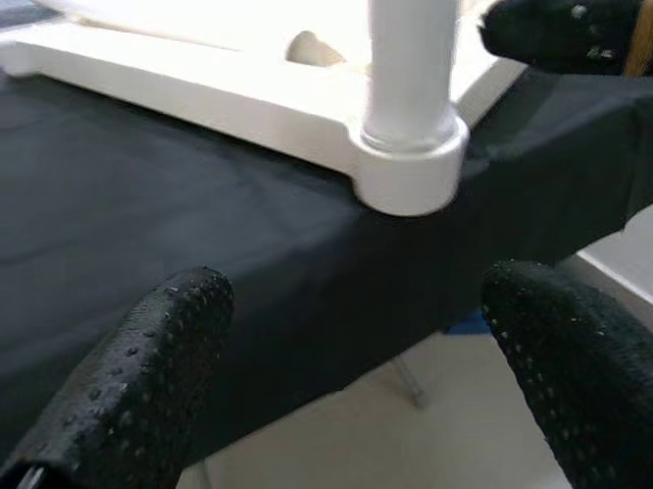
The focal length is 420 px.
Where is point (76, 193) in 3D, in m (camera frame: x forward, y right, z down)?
(0.255, -0.157, -0.030)

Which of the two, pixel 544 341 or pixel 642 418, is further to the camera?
pixel 544 341

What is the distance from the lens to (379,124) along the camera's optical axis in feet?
0.63

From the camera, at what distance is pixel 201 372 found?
0.08 m

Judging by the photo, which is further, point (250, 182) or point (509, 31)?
point (250, 182)

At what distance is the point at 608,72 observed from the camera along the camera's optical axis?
161 millimetres

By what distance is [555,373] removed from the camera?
0.07 metres

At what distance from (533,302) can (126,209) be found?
224 millimetres

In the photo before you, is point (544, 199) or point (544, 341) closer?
point (544, 341)

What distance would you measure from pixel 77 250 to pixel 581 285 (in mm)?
229

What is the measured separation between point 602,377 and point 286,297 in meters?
0.15

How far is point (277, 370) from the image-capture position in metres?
0.22

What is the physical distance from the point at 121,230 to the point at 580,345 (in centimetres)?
22.2

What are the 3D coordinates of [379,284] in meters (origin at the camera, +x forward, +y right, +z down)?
(0.220, 0.028, 0.024)

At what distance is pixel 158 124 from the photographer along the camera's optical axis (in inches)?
12.22

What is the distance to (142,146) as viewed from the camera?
29.0 centimetres

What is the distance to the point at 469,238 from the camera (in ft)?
0.75

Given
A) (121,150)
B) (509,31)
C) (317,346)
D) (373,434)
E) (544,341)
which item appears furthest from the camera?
(373,434)

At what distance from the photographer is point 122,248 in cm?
21.4

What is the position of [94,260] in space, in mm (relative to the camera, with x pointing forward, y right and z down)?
(210, -120, 10)

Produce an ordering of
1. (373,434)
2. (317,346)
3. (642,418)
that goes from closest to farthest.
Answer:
1. (642,418)
2. (317,346)
3. (373,434)

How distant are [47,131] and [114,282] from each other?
0.20 metres

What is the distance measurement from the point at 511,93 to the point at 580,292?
244 mm
